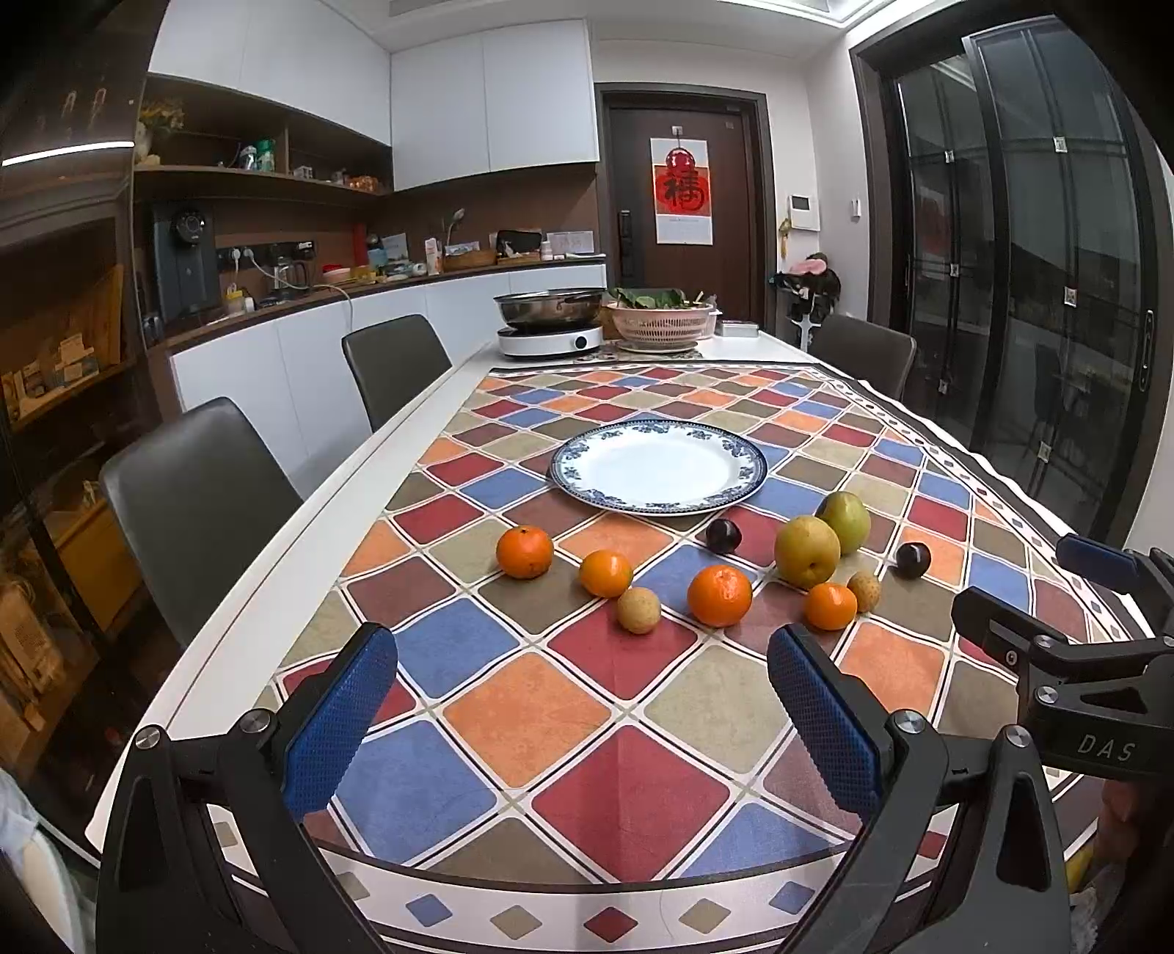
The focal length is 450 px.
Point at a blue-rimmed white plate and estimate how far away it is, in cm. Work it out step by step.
Position in the image: (666, 468)
Edge pixels: (551, 462), (767, 471)
Span in the image = √((767 - 551)² + (471 - 462)²) = 216 px
True span ≈ 21.7 cm
Distance = focal length · true span / span in the image = 450 · 21.7 / 216 = 45.2 cm
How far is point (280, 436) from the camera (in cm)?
98.2
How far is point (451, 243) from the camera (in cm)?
206.3
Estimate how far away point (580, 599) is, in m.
0.298
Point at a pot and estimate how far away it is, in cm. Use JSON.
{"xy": [560, 310], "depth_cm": 90.7}
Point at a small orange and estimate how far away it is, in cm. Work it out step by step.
Position in the image: (719, 591)
Edge pixels: (719, 564), (719, 627)
Span in the image = 627 - 564 = 63 px
True span ≈ 3.7 cm
Distance = focal length · true span / span in the image = 450 · 3.7 / 63 = 26.4 cm
